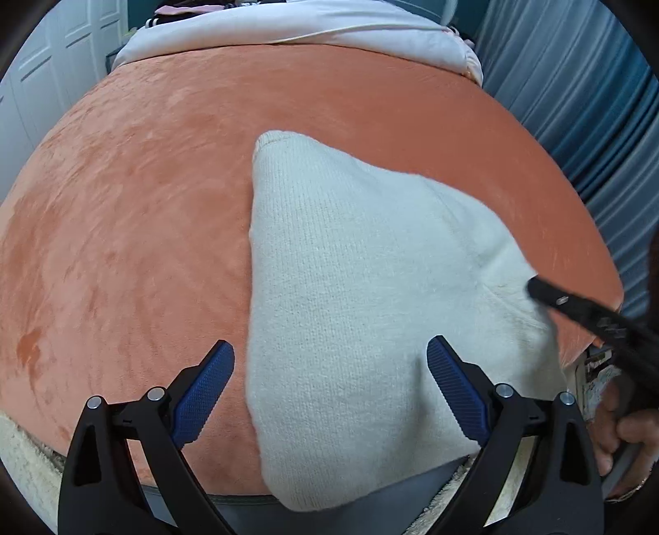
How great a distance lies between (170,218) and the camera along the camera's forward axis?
0.214m

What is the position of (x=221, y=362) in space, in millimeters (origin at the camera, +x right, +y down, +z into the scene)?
(-47, 41, 98)

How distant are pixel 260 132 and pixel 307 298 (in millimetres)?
274

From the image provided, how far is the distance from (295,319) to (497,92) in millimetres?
2048

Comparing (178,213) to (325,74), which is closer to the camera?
(178,213)

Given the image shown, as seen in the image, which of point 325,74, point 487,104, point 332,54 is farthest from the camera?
point 487,104

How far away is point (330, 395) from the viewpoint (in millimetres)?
113

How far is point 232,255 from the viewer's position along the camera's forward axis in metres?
0.210

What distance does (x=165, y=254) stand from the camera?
0.196m

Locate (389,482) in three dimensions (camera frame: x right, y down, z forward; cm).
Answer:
(3.3, 12.0, 10.1)

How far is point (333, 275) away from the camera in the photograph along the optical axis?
0.142m

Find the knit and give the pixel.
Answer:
(363, 296)

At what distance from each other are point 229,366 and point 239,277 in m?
0.107

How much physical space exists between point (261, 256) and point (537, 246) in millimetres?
429

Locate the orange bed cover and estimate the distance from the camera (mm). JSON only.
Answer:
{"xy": [144, 205], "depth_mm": 214}

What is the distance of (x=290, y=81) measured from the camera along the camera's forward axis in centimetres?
41.4

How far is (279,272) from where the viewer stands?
0.145 metres

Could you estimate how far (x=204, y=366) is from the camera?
8.6cm

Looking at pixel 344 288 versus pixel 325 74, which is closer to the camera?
pixel 344 288
